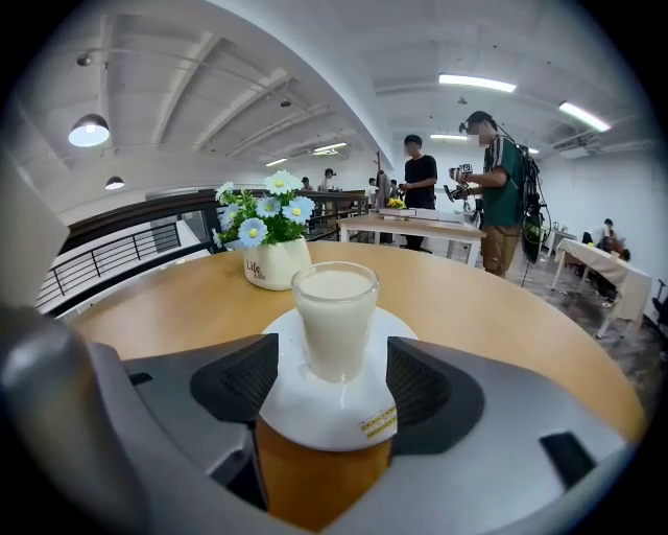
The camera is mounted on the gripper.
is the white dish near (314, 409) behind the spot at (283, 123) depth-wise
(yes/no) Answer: no
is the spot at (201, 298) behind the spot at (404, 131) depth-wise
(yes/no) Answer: no
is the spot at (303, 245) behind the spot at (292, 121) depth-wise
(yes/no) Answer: no
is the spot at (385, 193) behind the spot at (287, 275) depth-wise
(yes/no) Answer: yes
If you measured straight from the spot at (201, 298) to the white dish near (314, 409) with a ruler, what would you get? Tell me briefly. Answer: Close to 0.25 m.
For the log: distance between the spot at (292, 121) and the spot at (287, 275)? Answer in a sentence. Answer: I'd say 5.03 m.
